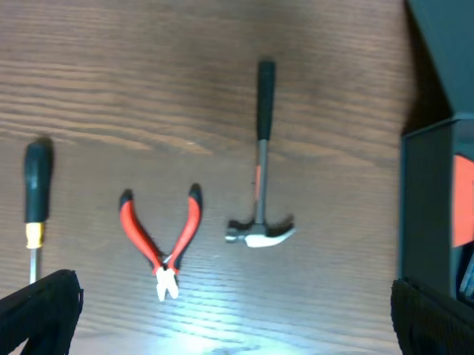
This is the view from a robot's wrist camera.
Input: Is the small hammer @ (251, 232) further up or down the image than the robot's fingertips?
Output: Up.
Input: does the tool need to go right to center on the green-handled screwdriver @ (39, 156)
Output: No.
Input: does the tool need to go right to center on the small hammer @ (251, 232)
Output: Yes.
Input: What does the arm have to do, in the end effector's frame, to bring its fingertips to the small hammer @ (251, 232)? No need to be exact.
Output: 14 mm right, then 108 mm down, then 180 mm forward.
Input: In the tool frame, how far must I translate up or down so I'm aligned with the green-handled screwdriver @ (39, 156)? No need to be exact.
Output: 41 mm down.
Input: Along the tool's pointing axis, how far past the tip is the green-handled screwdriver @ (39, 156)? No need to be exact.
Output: 206 mm.
